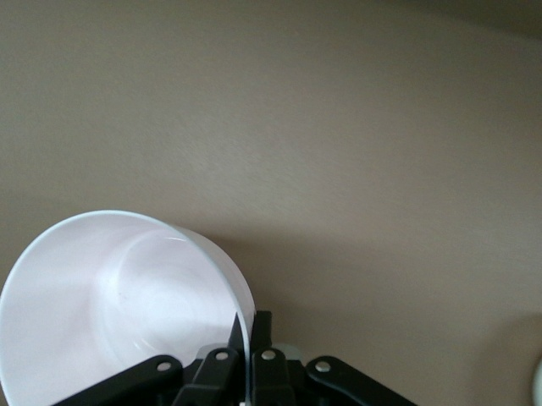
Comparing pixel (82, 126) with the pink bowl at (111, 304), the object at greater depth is pixel (82, 126).
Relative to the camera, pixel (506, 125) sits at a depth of 261 mm.
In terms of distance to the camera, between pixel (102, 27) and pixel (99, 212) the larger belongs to pixel (102, 27).
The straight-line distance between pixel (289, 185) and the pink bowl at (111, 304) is 142 mm.
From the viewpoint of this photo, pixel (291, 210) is 249 mm away.
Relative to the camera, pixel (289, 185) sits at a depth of 249 mm.
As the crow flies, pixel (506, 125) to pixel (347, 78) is 135 mm.
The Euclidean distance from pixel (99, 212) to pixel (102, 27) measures 177 mm.
